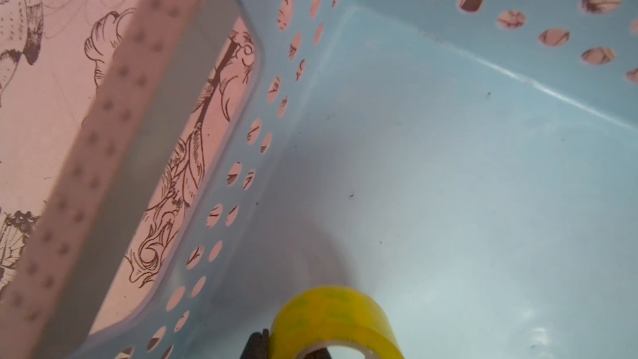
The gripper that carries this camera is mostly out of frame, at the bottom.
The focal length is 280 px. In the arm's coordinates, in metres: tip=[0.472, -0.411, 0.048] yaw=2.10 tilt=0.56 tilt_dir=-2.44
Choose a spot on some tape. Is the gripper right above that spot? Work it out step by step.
Tape: at (341, 327)
Spot straight below the gripper: (288, 349)
Gap right in the image ~ 0.017 m
Gap up in the image ~ 0.013 m
Image right, in the arm's axes = (cos(yaw), sin(yaw)) = (cos(2.10), sin(2.10)) = (-0.505, 0.863)
Image up, in the arm's axes = (-sin(yaw), cos(yaw)) = (-0.863, -0.505)
Move = gap right * image right + gap up * image up = 0.017 * (-0.505, 0.863) + 0.013 * (-0.863, -0.505) = (-0.020, 0.008) m
Goal = tip + move = (0.472, -0.411) + (-0.020, 0.008) = (0.452, -0.403) m
Length of the move = sqrt((-0.020)**2 + 0.008**2) = 0.022 m
Lined up (within 0.02 m)? 0.022 >= 0.02, so no
